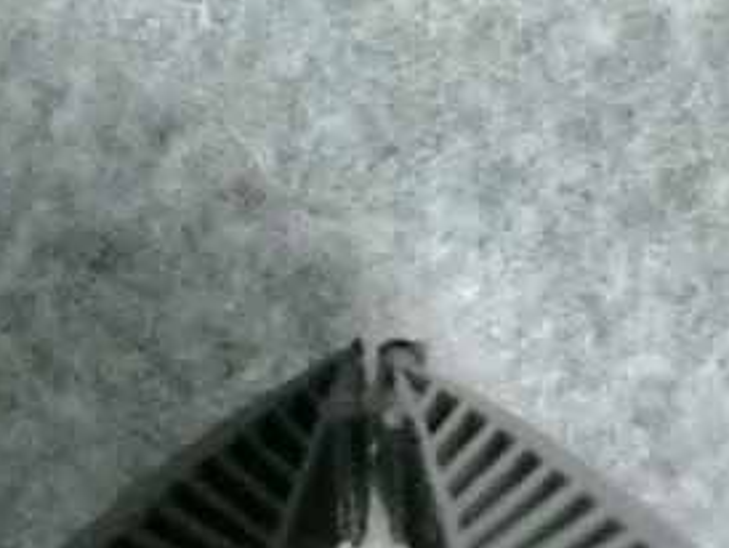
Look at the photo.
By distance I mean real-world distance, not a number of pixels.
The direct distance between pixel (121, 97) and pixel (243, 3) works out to 1.7cm.
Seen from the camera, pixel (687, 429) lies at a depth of 13.3cm.
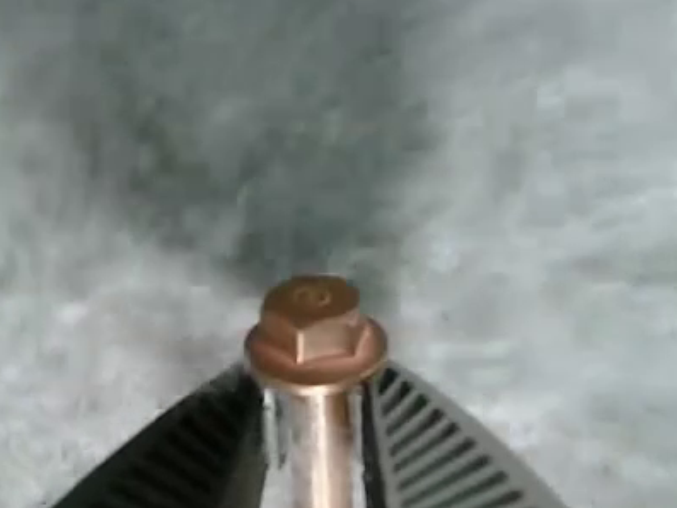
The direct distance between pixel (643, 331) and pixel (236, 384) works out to 6.9cm.
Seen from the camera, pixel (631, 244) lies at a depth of 12.6cm.
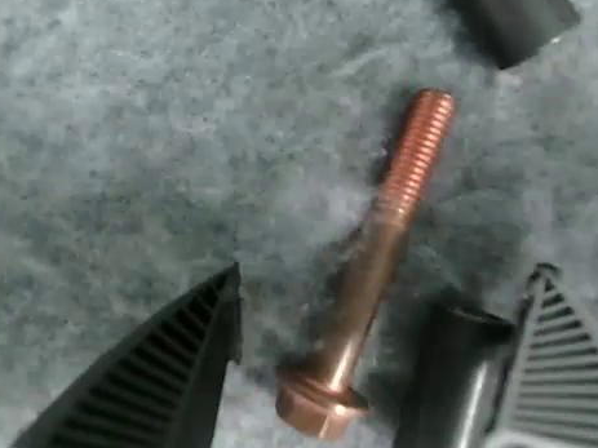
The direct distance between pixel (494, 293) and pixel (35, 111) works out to 10.4cm.
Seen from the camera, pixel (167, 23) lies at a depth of 11.9cm.
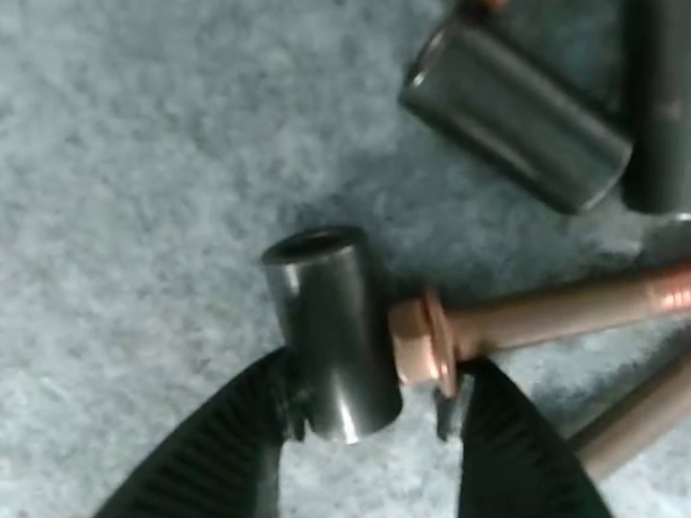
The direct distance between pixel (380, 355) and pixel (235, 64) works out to 5.2cm.
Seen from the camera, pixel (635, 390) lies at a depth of 11.2cm.
